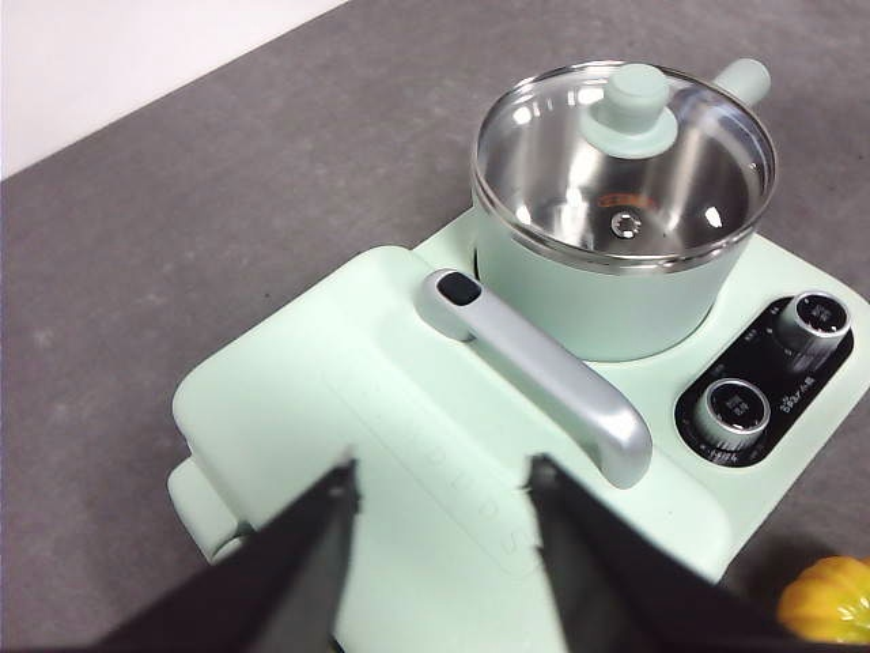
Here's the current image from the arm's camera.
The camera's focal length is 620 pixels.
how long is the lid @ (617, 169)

~153 mm

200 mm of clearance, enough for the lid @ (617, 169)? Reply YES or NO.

YES

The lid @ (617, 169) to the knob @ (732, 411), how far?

~140 mm

